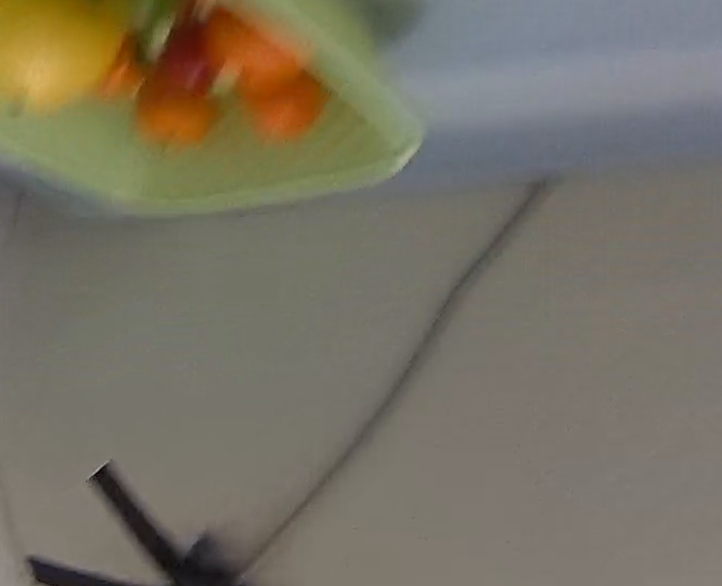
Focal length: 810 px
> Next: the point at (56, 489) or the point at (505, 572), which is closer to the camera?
Pretty sure it's the point at (505, 572).
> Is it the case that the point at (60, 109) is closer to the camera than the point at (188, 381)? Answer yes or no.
Yes.
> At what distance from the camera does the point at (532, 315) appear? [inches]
Roughly 17.6 inches from the viewpoint.
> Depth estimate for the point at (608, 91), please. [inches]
The camera is 14.0 inches from the point at (608, 91).
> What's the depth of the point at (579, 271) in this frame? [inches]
Around 17.5 inches.
